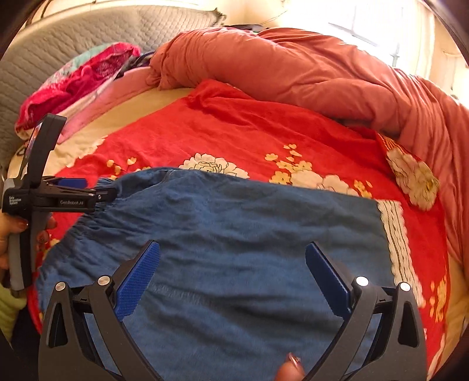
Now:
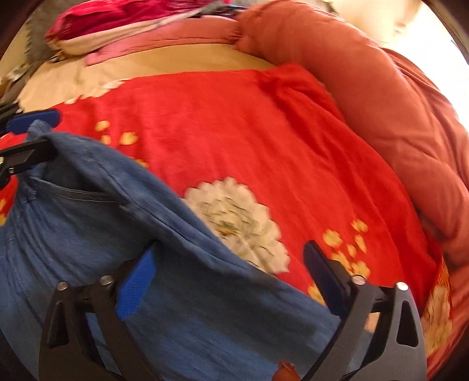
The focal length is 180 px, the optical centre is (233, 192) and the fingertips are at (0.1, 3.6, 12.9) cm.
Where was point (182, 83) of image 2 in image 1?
[144, 124]
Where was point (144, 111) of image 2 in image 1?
[133, 145]
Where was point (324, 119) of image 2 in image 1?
[238, 104]
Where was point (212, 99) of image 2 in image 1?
[167, 125]
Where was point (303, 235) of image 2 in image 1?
[252, 162]
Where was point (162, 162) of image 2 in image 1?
[158, 162]
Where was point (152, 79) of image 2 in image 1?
[123, 130]
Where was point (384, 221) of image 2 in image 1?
[307, 136]
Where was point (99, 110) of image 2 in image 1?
[100, 157]
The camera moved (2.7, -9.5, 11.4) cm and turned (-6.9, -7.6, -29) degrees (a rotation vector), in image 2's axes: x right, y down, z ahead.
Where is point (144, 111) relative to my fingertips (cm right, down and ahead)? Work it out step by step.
In image 1: (133, 145)
Lens distortion: large, but it mostly cancels out here
With the camera's turn undone = (133, 145) rotated by (6.9, 7.6, 29) degrees = (197, 87)
Parallax in x = 197 − 144 = 53 px
Pixels from centre = 197 − 233 = -36 px
Depth = (focal length × move right − pixels from centre × move ahead) / parallax = (180 × 2.7 − (-36) × 11.4) / 53 = (486 − (-410.4)) / 53 = 896.4 / 53 = 16.9 cm
Right of the camera ≈ -9.9 cm
Down from the camera ≈ -9.1 cm
Offset = (right, down, depth) − fingertips = (-9.9, -9.1, 16.9) − (0.1, 3.6, 12.9) = (-10.0, -12.7, 4.0) cm
Would closing now pinch that exact spot? no
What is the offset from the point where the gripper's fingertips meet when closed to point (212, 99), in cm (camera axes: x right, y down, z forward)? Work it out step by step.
In image 1: (167, 125)
Lens distortion: too large to triangulate
Depth ≈ 22.1 cm
Right of the camera ≈ -2.8 cm
Down from the camera ≈ -12.8 cm
Offset = (right, down, depth) − fingertips = (-2.8, -12.8, 22.1) − (0.1, 3.6, 12.9) = (-2.9, -16.4, 9.2) cm
Would closing now pinch that exact spot? no
